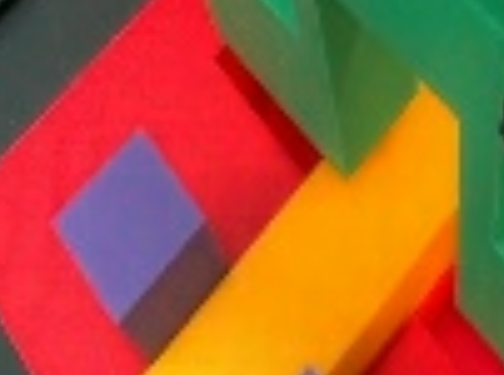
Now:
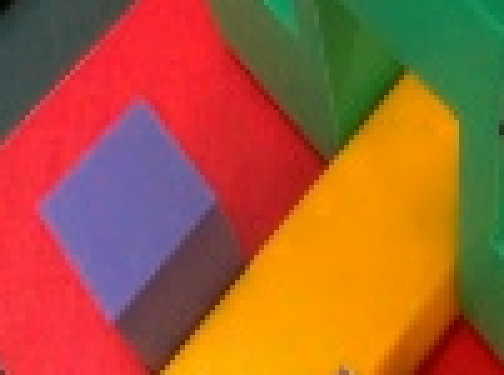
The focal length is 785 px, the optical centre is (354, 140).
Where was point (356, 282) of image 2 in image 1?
[323, 286]
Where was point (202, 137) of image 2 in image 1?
[192, 146]
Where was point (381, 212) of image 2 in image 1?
[346, 225]
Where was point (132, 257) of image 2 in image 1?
[133, 267]
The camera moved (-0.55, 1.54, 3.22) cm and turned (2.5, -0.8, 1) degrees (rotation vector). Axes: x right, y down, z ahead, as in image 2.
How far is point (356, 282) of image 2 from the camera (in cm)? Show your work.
Match in image 1: (323, 286)
Lens distortion: small, but non-square pixels can throw off triangulation
Estimated depth ≈ 19.1 cm
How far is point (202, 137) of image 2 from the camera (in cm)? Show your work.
Match in image 1: (192, 146)
Lens distortion: small
Corrected for the turn = (192, 146) rotated by (-2.5, 0.8, -1) degrees = (204, 183)
Parallax in y = 183 − 137 = 46 px
Pixels from centre = 183 − 140 = 43 px
Depth = (focal length × move down − pixels from centre × move ahead) ÷ parallax = (785 × 1.54 − 43 × 3.22) ÷ 46 = (1208.9 − 138.46) ÷ 46 = 1070.44 ÷ 46 = 23.3 cm
